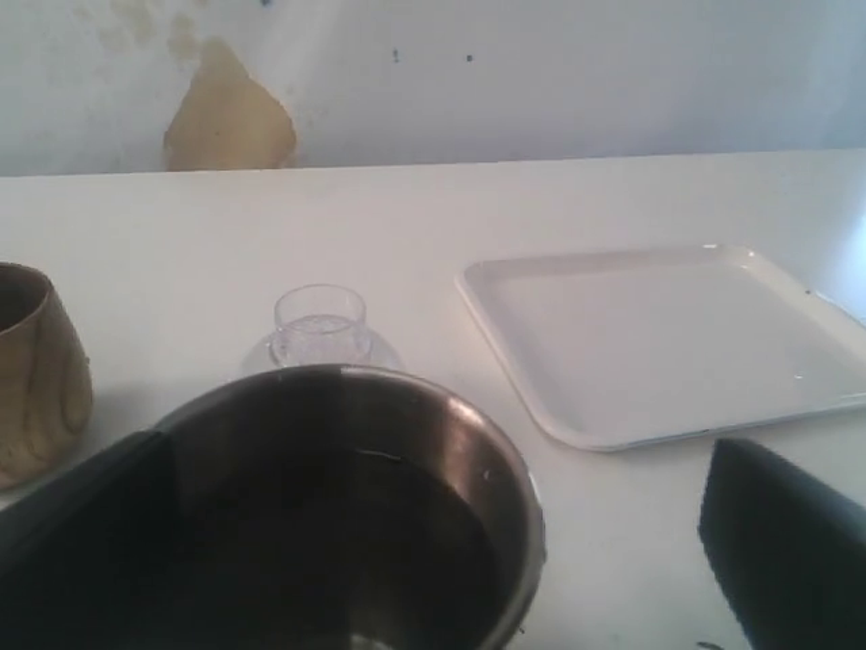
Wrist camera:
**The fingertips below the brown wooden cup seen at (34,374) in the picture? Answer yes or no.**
yes

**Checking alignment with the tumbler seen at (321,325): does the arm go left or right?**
left

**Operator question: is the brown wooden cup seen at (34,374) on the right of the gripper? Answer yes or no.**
no

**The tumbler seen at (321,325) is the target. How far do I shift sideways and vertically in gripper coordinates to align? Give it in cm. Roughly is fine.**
left by 5 centimetres, then down by 4 centimetres

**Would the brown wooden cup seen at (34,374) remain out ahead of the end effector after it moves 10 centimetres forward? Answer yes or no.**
yes

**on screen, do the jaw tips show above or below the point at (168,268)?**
below

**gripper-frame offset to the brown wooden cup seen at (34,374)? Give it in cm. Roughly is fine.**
left by 16 centimetres, then down by 5 centimetres, then forward by 13 centimetres

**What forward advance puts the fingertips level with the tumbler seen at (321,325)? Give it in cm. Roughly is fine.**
roughly 17 centimetres

